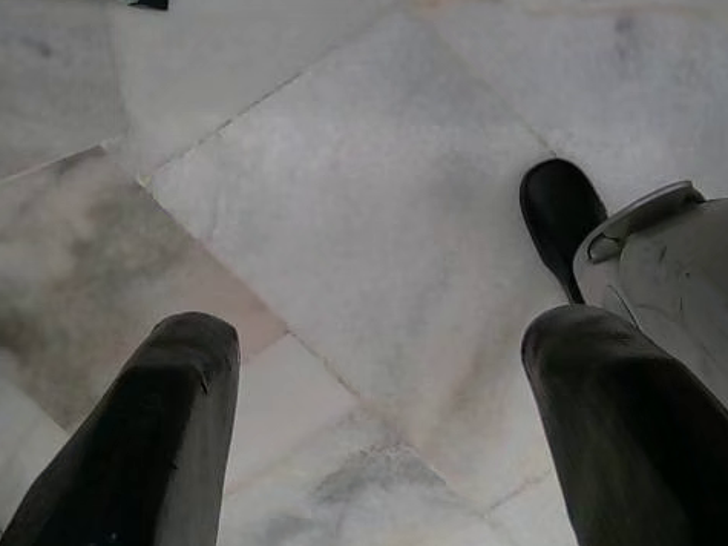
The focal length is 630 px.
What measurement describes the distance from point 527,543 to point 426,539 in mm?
112

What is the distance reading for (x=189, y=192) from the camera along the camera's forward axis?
26.17 inches

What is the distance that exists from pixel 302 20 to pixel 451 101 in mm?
166

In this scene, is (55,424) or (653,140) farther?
(55,424)

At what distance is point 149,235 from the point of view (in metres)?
0.680

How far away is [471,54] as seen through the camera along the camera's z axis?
606 mm

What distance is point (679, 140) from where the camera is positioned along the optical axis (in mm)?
598

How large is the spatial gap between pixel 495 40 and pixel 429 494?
480 mm

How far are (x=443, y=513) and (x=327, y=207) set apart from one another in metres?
0.365

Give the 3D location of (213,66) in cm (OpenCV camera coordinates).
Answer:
(-15.3, -20.9, 63.5)

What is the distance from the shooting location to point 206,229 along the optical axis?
67.0 centimetres

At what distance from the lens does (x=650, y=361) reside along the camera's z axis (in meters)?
0.077

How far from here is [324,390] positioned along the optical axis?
2.259 ft

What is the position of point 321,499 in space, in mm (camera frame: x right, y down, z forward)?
(-50, 264, 716)

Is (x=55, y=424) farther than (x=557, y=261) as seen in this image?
Yes

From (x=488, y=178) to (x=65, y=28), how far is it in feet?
1.525

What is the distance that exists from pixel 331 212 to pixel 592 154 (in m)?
0.261

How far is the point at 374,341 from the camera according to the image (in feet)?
2.196

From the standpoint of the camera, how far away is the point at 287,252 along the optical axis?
66.3 centimetres

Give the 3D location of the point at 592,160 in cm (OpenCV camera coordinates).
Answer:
(21.9, -10.8, 61.0)
